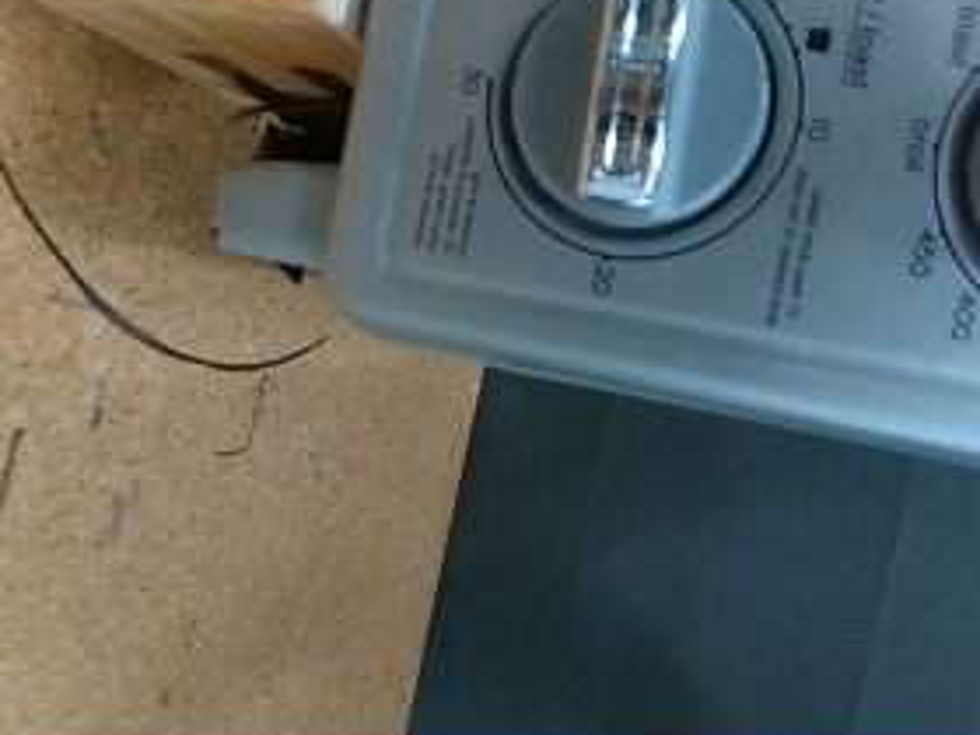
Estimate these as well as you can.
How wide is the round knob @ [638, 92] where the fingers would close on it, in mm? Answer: about 35mm
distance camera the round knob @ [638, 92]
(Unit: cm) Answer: about 13.2cm
